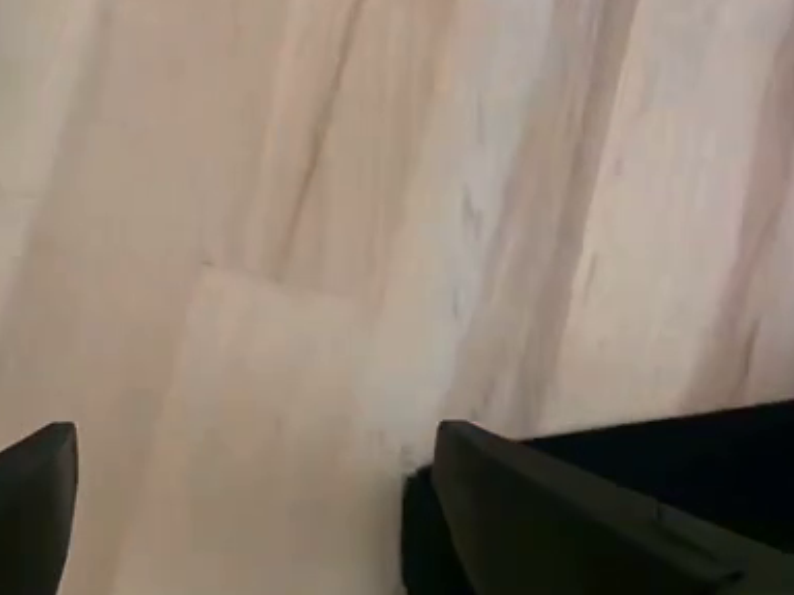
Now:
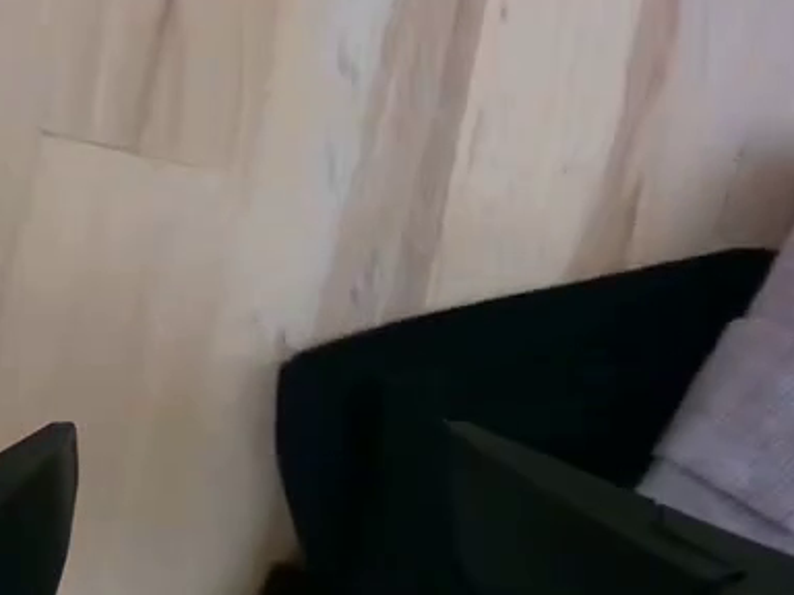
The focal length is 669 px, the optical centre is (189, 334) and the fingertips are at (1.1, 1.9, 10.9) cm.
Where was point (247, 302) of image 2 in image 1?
[374, 417]
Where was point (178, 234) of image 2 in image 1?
[315, 355]
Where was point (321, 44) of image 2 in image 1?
[448, 190]
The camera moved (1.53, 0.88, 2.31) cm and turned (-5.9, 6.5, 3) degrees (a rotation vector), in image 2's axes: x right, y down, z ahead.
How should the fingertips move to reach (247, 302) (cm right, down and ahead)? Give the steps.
In image 1: (374, 417)
Lens distortion: small
Without the rotation = (374, 417) rotated by (5.9, -6.5, -3) degrees = (296, 339)
Disparity in x = 296 - 247 = 49 px
Pixels from centre = 296 - 189 = 107 px
Depth = (focal length * move right - pixels from centre * move ahead) / disparity = (669 * 1.53 - 107 * 2.31) / 49 = (1023.57 - 247.17) / 49 = 776.4 / 49 = 15.8 cm
Right of the camera = (x - centre x) * depth / focal length = (247 - 189) * 15.8 / 669 = 1.4 cm
Down from the camera = (y - centre y) * depth / focal length = (302 - 334) * 15.8 / 669 = -0.8 cm
From the fingertips = (right, down, depth) - fingertips = (1.4, -0.8, 15.8) - (1.1, 1.9, 10.9) = (0.3, -2.7, 4.9) cm
Would closing now pinch that exact spot? no
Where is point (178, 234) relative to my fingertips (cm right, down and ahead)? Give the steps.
In image 1: (315, 355)
Lens distortion: small
Without the rotation = (315, 355) rotated by (5.9, -6.5, -3) degrees = (237, 282)
Disparity in x = 237 - 178 = 59 px
Pixels from centre = 237 - 189 = 48 px
Depth = (focal length * move right - pixels from centre * move ahead) / disparity = (669 * 1.53 - 48 * 2.31) / 59 = (1023.57 - 110.88) / 59 = 912.69 / 59 = 15.5 cm
Right of the camera = (x - centre x) * depth / focal length = (178 - 189) * 15.5 / 669 = -0.3 cm
Down from the camera = (y - centre y) * depth / focal length = (234 - 334) * 15.5 / 669 = -2.3 cm
From the fingertips = (right, down, depth) - fingertips = (-0.3, -2.3, 15.5) - (1.1, 1.9, 10.9) = (-1.4, -4.2, 4.6) cm
Would closing now pinch that exact spot? no
